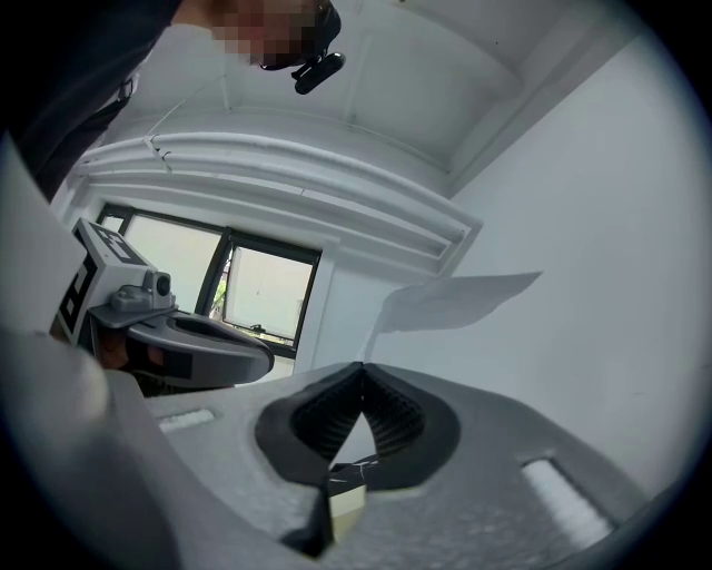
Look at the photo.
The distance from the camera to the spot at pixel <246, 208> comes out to 1172 mm.
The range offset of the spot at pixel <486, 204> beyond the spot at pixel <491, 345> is 248 mm.
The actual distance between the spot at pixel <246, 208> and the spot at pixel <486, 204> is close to 1929 mm.
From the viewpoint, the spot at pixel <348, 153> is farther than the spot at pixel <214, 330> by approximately 1326 mm.
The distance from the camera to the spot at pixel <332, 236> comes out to 1312 mm.
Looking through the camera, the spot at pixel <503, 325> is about 784 mm away.
